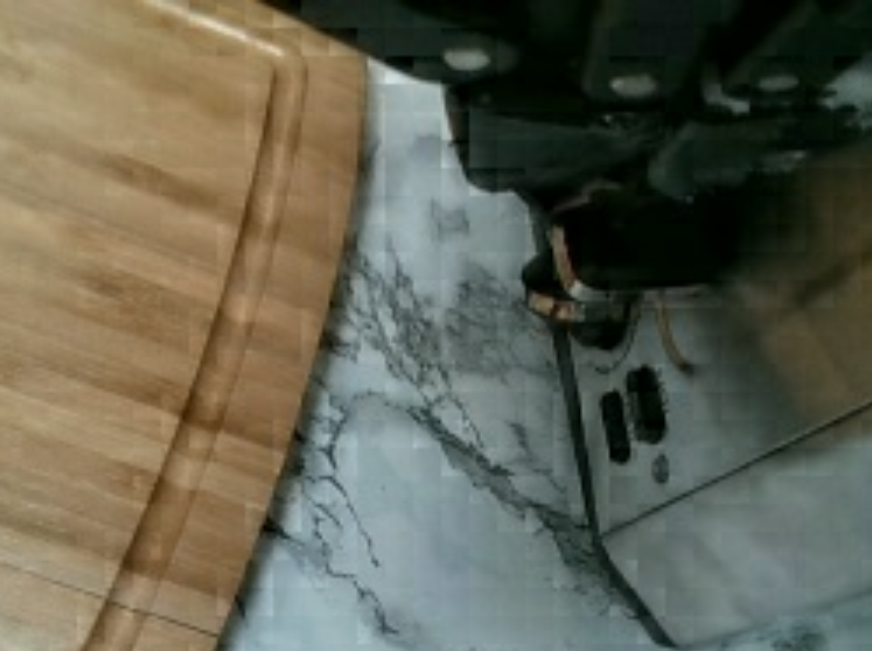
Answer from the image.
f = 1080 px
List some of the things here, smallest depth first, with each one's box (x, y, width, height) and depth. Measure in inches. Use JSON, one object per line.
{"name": "black plastic part", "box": [627, 364, 42, 80], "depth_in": 8.9}
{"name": "black plastic part", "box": [599, 392, 35, 74], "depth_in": 9.4}

